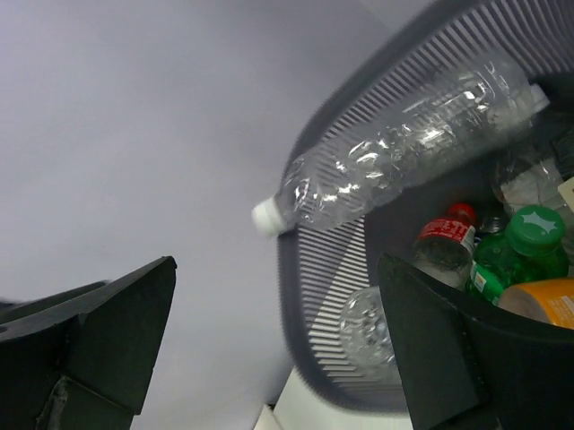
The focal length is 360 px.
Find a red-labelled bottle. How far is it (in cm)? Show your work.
Location: (443, 251)
Opposite edges: (417, 240), (472, 248)
Size in the image = √((472 − 417)² + (248 − 240)²) = 56 px
True size ≈ 5.2 cm
Distance from the camera = focal length × true size ÷ size in the image = 360 × 5.2 ÷ 56 = 33.4 cm
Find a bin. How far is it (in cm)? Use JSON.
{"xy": [324, 264], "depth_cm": 30.5}
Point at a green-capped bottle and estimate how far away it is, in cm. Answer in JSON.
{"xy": [521, 254], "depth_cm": 25.1}
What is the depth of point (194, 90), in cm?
47.7
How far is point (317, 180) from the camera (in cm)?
33.1
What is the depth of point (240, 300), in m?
0.618
